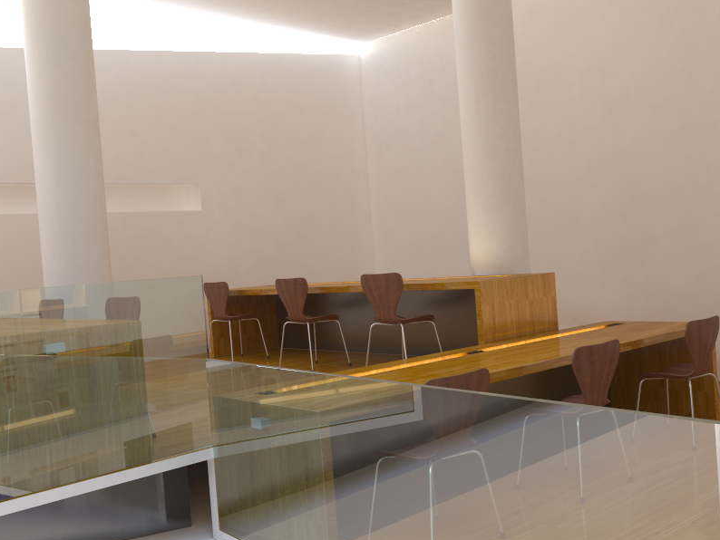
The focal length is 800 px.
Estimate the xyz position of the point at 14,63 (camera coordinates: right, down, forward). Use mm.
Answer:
(-2885, -1725, 6643)

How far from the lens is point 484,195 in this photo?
19.1 ft

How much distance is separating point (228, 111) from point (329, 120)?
1319 mm

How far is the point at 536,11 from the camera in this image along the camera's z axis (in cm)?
744

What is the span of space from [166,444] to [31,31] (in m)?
3.02

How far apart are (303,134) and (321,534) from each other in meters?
6.26

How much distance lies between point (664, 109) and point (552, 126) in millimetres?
1056

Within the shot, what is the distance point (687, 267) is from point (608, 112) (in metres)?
1.48

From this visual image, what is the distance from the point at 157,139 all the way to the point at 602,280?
13.9 feet

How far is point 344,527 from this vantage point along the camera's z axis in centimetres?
279

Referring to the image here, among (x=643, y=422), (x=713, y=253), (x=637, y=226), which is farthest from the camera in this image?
(x=637, y=226)

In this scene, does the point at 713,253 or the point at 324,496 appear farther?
the point at 713,253

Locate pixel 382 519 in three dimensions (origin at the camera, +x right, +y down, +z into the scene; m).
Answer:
(0.07, 0.81, 2.61)

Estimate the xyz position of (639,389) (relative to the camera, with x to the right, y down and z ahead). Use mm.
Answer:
(1604, 685, 4673)

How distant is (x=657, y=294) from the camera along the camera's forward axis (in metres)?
6.74

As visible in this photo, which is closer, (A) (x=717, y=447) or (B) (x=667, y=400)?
(A) (x=717, y=447)

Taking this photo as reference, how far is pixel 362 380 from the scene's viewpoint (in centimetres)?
264

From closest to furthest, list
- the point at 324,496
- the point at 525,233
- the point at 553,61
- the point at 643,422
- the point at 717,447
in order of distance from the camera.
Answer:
1. the point at 717,447
2. the point at 643,422
3. the point at 324,496
4. the point at 525,233
5. the point at 553,61

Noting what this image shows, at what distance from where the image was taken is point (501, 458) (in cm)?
217

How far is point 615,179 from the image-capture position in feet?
22.8

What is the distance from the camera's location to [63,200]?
196 inches

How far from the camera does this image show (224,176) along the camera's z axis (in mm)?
7966

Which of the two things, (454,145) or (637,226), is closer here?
(637,226)
